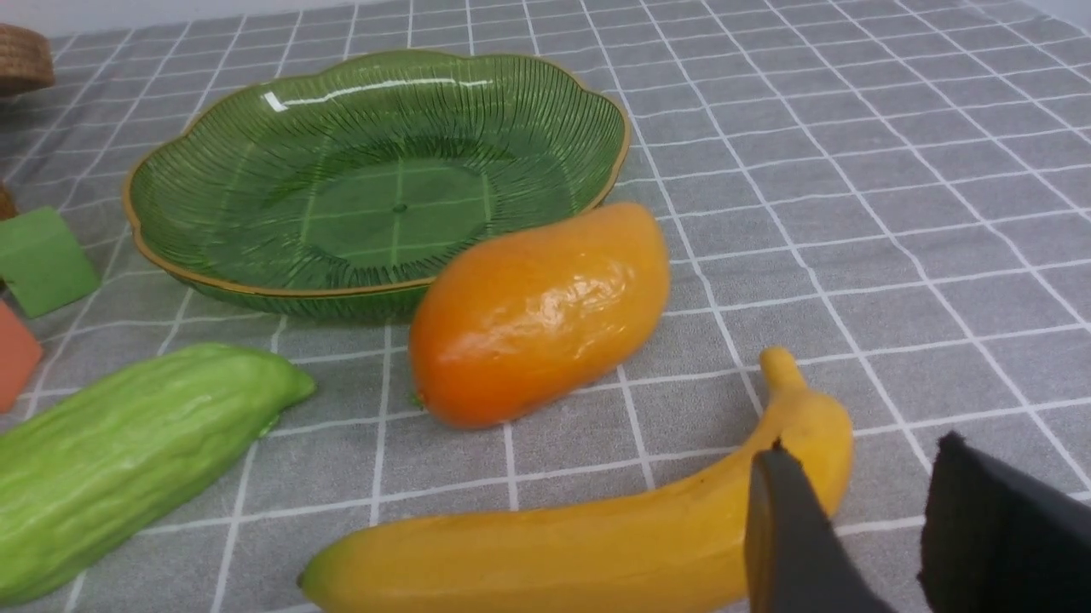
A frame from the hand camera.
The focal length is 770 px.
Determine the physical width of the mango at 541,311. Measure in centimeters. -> 6.5 centimeters.
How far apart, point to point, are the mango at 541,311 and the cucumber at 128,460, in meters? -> 0.140 meters.
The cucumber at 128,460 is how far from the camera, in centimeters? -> 24.5 centimeters.
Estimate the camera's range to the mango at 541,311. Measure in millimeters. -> 268 millimeters.
